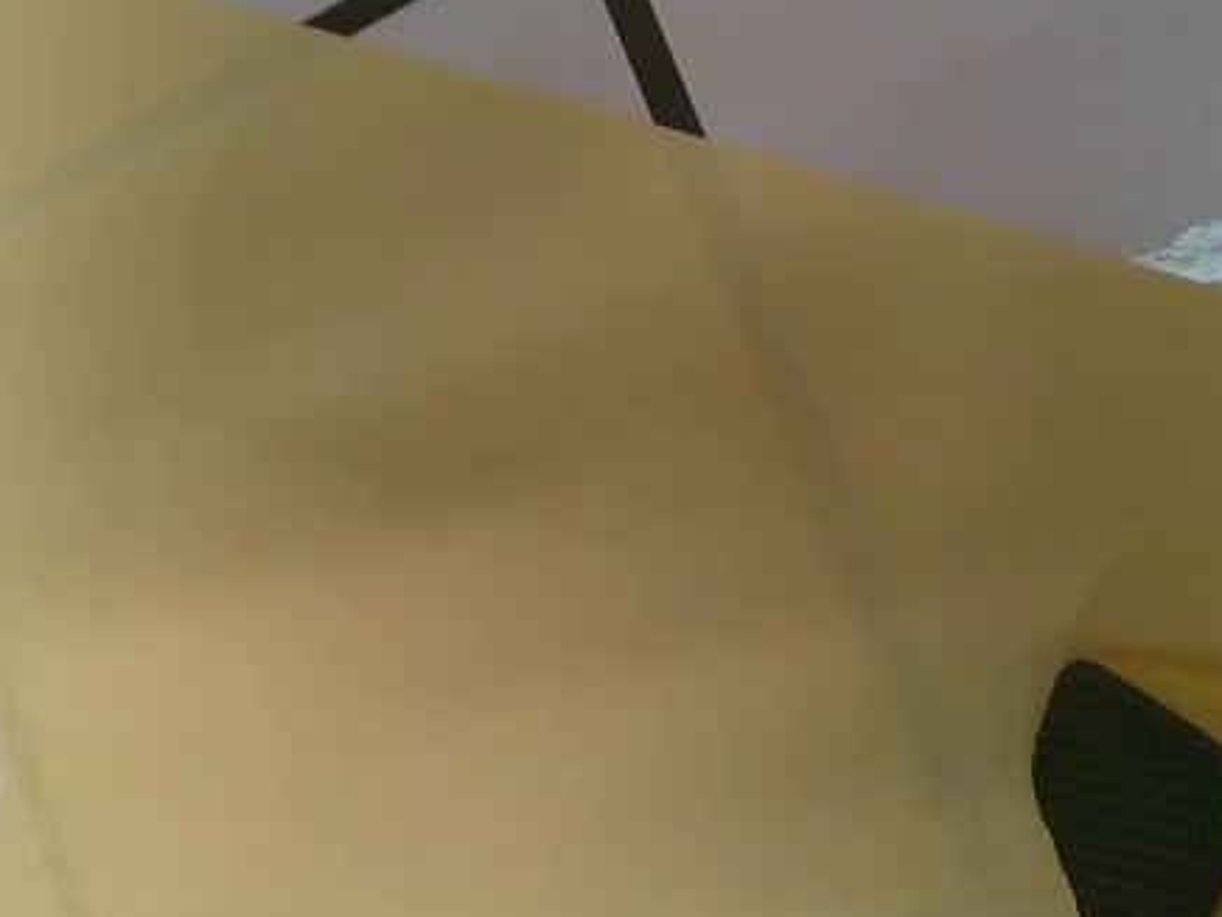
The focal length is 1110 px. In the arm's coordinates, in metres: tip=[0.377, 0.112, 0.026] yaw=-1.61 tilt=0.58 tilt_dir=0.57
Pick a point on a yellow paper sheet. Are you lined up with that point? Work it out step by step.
Yellow paper sheet: pixel (497, 531)
Going straight down, the gripper lands at: (575, 668)
Error right in the image ≈ -0.008 m
Error up in the image ≈ 0.013 m
Image right, in the arm's axes = (cos(yaw), sin(yaw)) = (cos(-1.61), sin(-1.61)) = (-0.039, -0.999)
Image up, in the arm's axes = (-sin(yaw), cos(yaw)) = (0.999, -0.039)
Move = error right × image right + error up × image up = -0.008 × (-0.039, -0.999) + 0.013 × (0.999, -0.039) = (0.013, 0.007) m
Goal = tip + move = (0.377, 0.112) + (0.013, 0.007) = (0.390, 0.119) m
Distance to move = √(0.013² + 0.007²) = 0.015 m
Lined up (within 0.02 m)? 0.015 < 0.02, so yes
